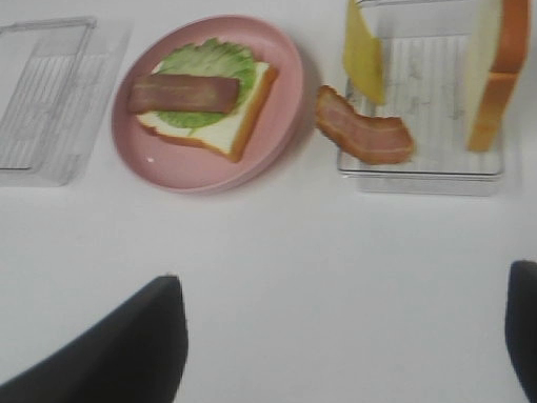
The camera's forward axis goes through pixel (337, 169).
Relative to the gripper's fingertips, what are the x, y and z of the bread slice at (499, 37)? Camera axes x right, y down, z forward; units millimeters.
(109, -119, 234)

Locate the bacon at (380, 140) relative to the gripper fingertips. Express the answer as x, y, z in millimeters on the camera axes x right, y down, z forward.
(39, -57, 353)

